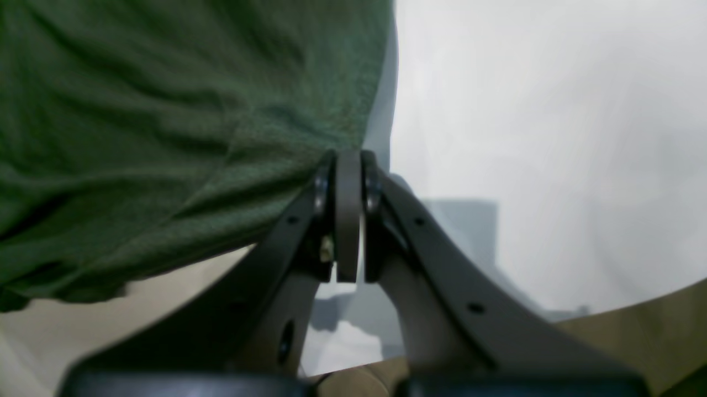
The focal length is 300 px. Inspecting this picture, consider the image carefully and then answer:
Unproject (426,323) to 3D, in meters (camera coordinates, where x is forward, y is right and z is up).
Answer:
(0.067, 0.016, -0.028)

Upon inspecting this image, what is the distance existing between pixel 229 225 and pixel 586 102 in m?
0.193

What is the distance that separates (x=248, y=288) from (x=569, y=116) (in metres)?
0.169

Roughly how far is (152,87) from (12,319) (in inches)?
8.93

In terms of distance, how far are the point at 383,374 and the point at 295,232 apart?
6.20 inches

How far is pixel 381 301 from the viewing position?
184 millimetres

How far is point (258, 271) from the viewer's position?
66 mm

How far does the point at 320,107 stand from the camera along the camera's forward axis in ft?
0.494

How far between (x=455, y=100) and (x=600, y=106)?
70 mm

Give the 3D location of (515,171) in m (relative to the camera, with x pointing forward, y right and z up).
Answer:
(0.160, 0.085, 0.015)

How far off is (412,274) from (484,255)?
4.56 inches

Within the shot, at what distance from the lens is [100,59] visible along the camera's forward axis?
0.165 metres

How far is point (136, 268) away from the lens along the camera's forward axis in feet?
0.596

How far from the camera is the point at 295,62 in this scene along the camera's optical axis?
0.150 m

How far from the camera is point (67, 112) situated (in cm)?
17.4

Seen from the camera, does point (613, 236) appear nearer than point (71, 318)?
Yes

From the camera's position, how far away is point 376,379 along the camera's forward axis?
0.193 m

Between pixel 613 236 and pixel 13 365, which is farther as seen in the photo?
pixel 13 365

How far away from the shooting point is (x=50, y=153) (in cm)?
17.9

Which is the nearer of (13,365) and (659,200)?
(659,200)

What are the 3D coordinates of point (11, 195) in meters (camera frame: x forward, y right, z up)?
(0.180, -0.209, 0.002)
